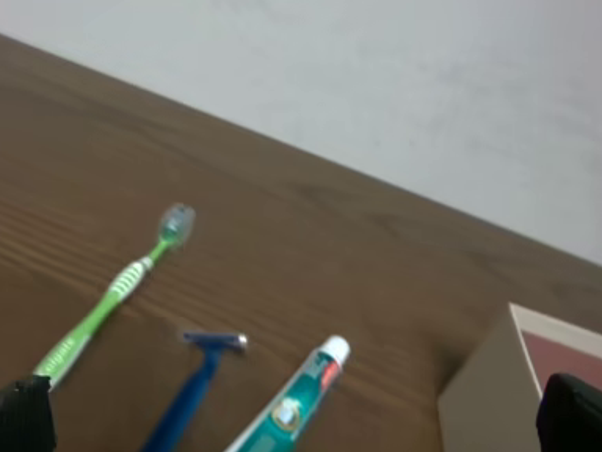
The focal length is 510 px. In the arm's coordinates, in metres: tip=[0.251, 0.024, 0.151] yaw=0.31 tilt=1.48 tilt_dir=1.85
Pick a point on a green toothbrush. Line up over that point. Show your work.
Green toothbrush: at (55, 364)
Going straight down, the gripper lands: below the picture
Error right in the picture ≈ -0.074 m
Error up in the picture ≈ 0.124 m
Picture right, in the arm's axes = (cos(yaw), sin(yaw)) = (cos(0.31), sin(0.31)) = (0.952, 0.305)
Picture up, in the arm's axes = (-sin(yaw), cos(yaw)) = (-0.305, 0.952)
Move = error right * picture right + error up * picture up = -0.074 * (0.952, 0.305) + 0.124 * (-0.305, 0.952) = (-0.108, 0.095) m
Goal = tip + move = (0.251, 0.024) + (-0.108, 0.095) = (0.143, 0.119) m
Length of the move = sqrt((-0.108)^2 + 0.095^2) = 0.144 m
Lined up to begin with (within 0.02 m)? 0.144 >= 0.02, so no
